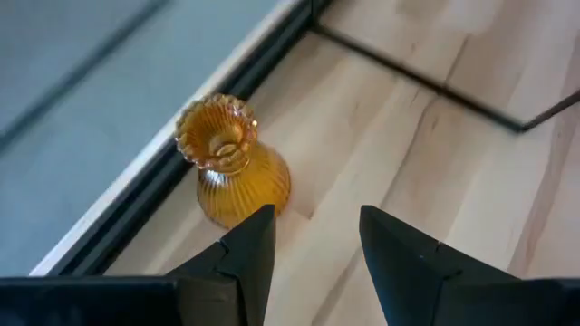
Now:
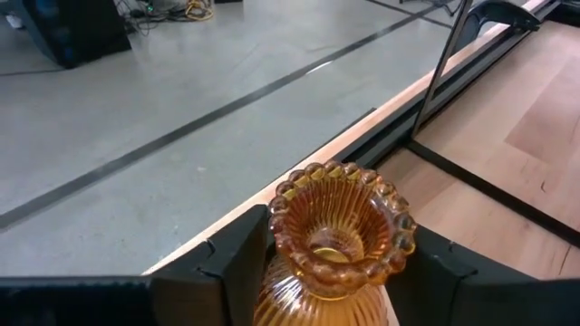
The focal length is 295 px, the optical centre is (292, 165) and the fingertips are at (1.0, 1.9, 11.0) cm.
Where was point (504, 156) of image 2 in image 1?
[388, 21]
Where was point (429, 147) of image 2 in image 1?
[330, 26]
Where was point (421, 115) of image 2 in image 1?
[315, 0]
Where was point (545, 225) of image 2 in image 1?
[406, 75]
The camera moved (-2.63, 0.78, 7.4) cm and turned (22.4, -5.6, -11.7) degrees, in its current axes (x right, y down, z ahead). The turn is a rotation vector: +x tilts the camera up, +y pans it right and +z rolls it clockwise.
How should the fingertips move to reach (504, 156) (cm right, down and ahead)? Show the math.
In image 1: (388, 21)
Lens distortion: small
With the camera's turn undone = (388, 21) rotated by (-22.4, 5.6, 11.7) degrees = (425, 166)
Shift in x = 425 - 504 = -79 px
Pixels from centre = 425 - 292 = 133 px
Depth = (focal length * move right - pixels from centre * move ahead) / shift = (295 * (-2.63) - 133 * 7.4) / (-79) = (-775.85 - 984.2) / (-79) = -1760.05 / (-79) = 22.3 cm
Right of the camera ≈ 16.3 cm
Down from the camera ≈ -0.7 cm
Offset = (right, down, depth) - fingertips = (16.3, -0.7, 22.3) - (1.0, 1.9, 11.0) = (15.3, -2.6, 11.3) cm
Would closing now pinch that exact spot? no
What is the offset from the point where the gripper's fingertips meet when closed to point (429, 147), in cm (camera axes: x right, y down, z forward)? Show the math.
In image 1: (330, 26)
Lens distortion: small
With the camera's turn undone = (330, 26) rotated by (-22.4, 5.6, 11.7) degrees = (369, 161)
Shift in x = 369 - 429 = -60 px
Pixels from centre = 369 - 292 = 77 px
Depth = (focal length * move right - pixels from centre * move ahead) / shift = (295 * (-2.63) - 77 * 7.4) / (-60) = (-775.85 - 569.8) / (-60) = -1345.65 / (-60) = 22.4 cm
Right of the camera = (x - centre x) * depth / focal length = (429 - 292) * 22.4 / 295 = 10.4 cm
Down from the camera = (y - centre y) * depth / focal length = (147 - 165) * 22.4 / 295 = -1.4 cm
Offset = (right, down, depth) - fingertips = (10.4, -1.4, 22.4) - (1.0, 1.9, 11.0) = (9.4, -3.3, 11.4) cm
Would closing now pinch that exact spot? no
